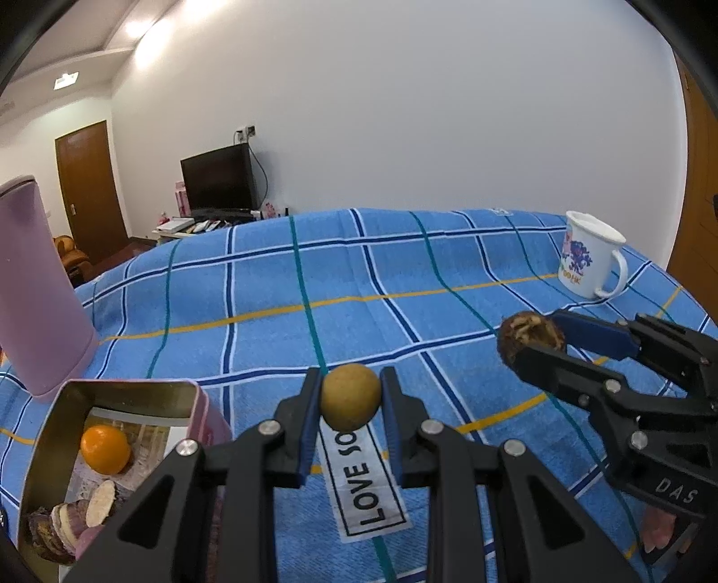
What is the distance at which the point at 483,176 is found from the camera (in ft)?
3.384

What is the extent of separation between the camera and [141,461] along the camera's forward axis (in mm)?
125

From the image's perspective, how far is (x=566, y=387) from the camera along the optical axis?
0.255ft

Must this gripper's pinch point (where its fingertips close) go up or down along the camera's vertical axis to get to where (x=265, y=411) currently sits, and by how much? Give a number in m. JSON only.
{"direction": "down", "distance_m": 0.037}

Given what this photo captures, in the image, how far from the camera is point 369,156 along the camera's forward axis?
1.220 meters

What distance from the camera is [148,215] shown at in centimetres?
248.0

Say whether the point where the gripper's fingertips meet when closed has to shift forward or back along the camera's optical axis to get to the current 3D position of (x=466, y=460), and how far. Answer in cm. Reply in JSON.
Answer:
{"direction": "back", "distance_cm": 6.9}

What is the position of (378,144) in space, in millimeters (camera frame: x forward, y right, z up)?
(1167, 133, 792)

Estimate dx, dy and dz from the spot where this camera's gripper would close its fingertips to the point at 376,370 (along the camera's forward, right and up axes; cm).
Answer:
(7.1, 1.9, -1.3)

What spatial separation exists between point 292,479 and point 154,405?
0.151 meters

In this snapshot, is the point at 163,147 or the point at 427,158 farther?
the point at 163,147

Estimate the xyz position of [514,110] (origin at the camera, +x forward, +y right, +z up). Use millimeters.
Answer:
(788, 693, 838)

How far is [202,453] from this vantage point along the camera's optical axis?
65 mm

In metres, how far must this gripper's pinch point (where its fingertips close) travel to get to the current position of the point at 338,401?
0.031

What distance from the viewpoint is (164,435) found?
0.146 metres

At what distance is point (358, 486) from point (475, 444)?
0.088 m

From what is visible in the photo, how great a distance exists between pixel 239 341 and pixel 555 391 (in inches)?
9.23

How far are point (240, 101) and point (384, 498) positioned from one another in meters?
1.998

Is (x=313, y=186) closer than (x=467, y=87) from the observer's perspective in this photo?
No

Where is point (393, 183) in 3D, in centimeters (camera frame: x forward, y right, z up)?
(124.7, 20.6, 61.1)

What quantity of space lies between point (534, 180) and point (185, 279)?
130.0 cm

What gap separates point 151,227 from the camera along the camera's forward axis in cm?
255.9

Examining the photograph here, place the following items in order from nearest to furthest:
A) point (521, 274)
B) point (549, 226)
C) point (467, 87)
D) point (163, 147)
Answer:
1. point (521, 274)
2. point (549, 226)
3. point (467, 87)
4. point (163, 147)

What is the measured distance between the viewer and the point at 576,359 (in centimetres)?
8.2

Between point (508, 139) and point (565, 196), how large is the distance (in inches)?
14.17

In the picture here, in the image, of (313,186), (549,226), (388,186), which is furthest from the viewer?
(313,186)

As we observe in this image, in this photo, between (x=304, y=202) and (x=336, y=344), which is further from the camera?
(x=304, y=202)
